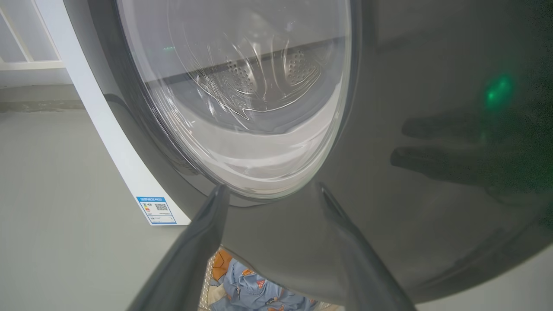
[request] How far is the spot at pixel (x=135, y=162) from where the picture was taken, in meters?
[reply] Approximately 0.426 meters.
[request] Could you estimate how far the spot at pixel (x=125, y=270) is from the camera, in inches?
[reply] Roughly 18.8 inches from the viewpoint.
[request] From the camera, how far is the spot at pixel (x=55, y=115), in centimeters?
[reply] 104.5 centimeters from the camera.
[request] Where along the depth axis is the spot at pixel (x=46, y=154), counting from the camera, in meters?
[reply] Around 0.798 meters.
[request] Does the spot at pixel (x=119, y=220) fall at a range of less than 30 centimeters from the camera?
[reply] No
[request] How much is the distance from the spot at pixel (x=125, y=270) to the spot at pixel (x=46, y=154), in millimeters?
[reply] I get 690 millimeters.
